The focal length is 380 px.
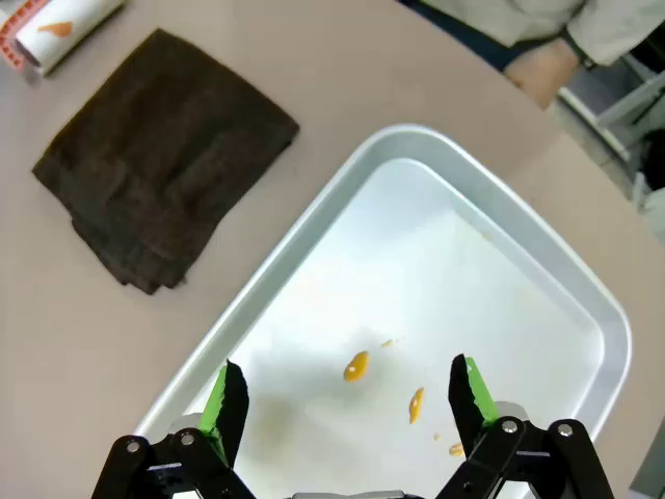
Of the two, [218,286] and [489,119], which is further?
[489,119]

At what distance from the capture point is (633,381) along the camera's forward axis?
27.5cm

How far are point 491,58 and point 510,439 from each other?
43.8cm

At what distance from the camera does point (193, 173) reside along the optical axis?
9.53 inches

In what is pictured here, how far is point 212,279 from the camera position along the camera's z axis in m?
0.244

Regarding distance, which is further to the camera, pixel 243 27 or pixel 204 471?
pixel 243 27

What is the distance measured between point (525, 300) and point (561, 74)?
1.001 ft

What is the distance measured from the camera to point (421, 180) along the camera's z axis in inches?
10.74

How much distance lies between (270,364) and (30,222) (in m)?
0.219

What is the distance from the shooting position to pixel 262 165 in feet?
0.835

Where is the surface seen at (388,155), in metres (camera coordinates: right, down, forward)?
(0.040, -0.072, 0.266)

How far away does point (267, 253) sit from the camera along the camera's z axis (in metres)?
0.251

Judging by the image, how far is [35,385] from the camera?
8.32 inches

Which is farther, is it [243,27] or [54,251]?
[243,27]

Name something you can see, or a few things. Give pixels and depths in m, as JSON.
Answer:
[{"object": "silver tray", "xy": [541, 259], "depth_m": 0.273}]

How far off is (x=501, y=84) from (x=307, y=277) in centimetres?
25.3

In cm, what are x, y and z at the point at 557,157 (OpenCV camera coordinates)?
(20.8, -9.1, 30.2)

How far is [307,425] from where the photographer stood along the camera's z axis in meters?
0.233
